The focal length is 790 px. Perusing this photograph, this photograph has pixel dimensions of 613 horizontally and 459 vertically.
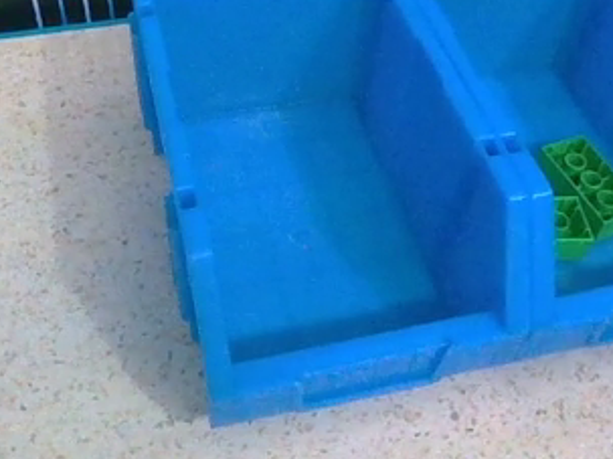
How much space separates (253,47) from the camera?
480 millimetres

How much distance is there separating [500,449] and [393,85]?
0.672 feet

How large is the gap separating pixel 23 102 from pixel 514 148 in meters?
0.332

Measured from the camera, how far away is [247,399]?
350mm

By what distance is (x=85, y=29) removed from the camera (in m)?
0.583

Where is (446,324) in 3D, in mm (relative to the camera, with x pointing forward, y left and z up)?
(374, -65, -44)

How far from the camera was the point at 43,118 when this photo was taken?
51.5 centimetres

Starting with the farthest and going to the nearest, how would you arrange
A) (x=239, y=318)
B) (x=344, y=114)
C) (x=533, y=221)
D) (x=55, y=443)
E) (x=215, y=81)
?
(x=344, y=114)
(x=215, y=81)
(x=239, y=318)
(x=55, y=443)
(x=533, y=221)

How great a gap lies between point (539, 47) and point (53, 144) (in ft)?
1.103

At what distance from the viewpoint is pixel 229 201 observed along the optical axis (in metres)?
0.477

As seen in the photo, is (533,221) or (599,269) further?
(599,269)

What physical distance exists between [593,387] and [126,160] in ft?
0.991

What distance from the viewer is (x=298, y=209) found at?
1.560ft

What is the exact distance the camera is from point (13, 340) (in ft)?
1.361

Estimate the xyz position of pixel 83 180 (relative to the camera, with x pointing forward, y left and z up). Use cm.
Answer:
(48.5, 13.9, 3.1)

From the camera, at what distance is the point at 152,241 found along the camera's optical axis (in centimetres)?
46.0

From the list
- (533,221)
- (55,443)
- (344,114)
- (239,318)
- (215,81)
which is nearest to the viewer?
(533,221)

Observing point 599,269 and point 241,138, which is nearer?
point 599,269

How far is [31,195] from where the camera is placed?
1.557ft

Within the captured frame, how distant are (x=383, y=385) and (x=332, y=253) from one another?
0.099 meters

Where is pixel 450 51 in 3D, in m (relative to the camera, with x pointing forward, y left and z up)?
(0.409, -0.074, 0.093)

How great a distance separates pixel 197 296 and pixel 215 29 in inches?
7.84

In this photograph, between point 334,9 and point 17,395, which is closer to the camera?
point 17,395
